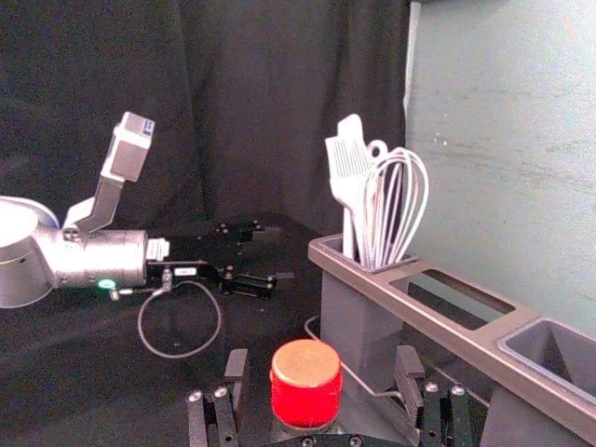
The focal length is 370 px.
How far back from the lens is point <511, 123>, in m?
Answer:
About 0.690 m.
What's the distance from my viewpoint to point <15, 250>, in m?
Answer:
Its depth is about 0.314 m.
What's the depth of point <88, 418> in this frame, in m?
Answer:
Roughly 0.333 m.
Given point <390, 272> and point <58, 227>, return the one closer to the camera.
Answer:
Closer: point <390, 272>
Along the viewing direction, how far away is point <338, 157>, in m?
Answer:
Its depth is about 0.270 m.
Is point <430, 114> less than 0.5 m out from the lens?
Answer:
No
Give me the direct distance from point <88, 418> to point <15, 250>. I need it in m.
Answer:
~0.165 m
